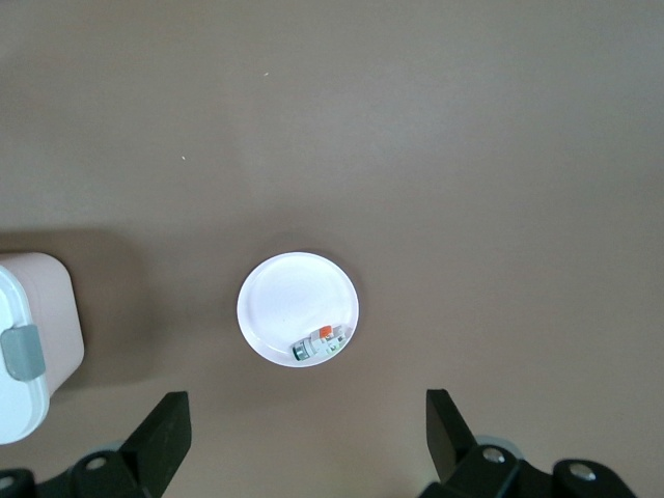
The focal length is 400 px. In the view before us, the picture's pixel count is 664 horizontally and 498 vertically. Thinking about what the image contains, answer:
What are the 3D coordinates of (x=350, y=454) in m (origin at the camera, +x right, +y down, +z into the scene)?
(0.027, 0.349, 0.682)

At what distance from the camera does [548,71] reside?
0.570 metres

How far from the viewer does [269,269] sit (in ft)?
1.994

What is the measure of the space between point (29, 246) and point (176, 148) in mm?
270

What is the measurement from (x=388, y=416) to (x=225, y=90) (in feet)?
1.866

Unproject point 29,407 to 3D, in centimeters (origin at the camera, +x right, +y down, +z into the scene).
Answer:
(-36.5, 18.8, 47.7)

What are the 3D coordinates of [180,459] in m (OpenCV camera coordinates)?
(-0.053, 0.072, 0.138)

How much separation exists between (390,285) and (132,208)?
0.405 metres

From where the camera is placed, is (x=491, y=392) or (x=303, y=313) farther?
(x=491, y=392)

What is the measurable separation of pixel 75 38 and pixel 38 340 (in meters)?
0.402

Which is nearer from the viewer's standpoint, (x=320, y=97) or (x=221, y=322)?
(x=320, y=97)

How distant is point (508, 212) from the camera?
23.96 inches

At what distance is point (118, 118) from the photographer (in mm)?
564

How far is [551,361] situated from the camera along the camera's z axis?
2.165 feet

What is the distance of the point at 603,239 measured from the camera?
0.622m

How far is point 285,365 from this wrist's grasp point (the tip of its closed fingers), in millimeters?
483

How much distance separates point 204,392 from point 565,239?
62.3cm

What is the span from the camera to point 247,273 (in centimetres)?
61.5

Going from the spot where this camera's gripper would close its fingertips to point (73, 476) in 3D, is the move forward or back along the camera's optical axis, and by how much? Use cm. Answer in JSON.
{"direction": "back", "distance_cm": 6.5}

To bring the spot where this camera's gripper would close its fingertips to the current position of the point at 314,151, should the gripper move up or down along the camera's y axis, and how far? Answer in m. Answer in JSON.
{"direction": "up", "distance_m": 0.203}

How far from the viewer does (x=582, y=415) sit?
0.682 m

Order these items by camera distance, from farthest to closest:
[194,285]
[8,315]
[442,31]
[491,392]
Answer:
[491,392]
[194,285]
[442,31]
[8,315]

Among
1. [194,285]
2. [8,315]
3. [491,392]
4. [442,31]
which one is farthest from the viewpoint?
[491,392]

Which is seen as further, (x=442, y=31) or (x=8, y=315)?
(x=442, y=31)

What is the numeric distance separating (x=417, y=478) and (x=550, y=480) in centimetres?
69.4

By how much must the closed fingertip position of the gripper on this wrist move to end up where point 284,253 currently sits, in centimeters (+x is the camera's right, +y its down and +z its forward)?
(-6.2, -5.5, 43.2)

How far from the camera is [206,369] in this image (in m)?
0.643
